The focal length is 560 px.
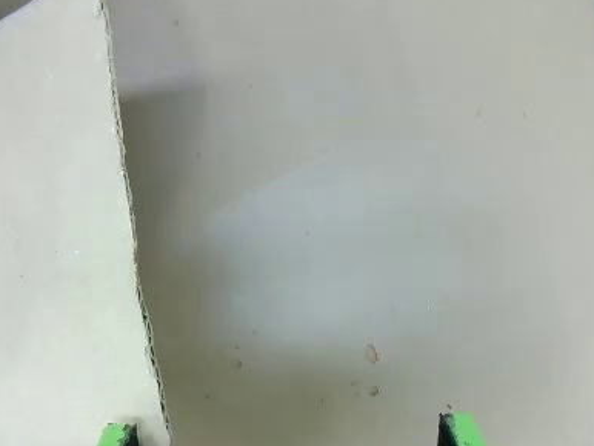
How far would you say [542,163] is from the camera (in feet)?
1.095

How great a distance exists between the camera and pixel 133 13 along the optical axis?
32.5 centimetres

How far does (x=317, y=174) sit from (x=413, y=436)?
16.4cm

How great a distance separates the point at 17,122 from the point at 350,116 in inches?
8.21

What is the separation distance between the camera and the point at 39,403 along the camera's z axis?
0.496 feet

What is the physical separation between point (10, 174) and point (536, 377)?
308 mm

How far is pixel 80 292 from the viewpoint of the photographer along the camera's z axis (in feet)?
0.475

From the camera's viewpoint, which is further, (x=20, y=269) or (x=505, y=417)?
(x=505, y=417)

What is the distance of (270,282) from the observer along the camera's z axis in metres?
0.312

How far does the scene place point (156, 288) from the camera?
0.307 metres

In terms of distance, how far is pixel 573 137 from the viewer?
1.108ft

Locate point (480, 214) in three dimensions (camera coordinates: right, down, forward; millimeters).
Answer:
(111, -6, 326)

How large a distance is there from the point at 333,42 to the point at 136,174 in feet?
0.468

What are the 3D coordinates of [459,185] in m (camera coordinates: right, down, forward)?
(0.098, -0.024, 0.327)

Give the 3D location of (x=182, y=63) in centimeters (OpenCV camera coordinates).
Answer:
(-6.8, -9.7, 32.3)

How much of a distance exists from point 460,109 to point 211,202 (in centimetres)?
16.2

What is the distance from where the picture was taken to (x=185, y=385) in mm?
302

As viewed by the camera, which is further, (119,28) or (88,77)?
(119,28)

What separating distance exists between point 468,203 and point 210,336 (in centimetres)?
17.1

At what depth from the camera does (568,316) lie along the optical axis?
1.063 feet

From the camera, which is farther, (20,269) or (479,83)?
(479,83)
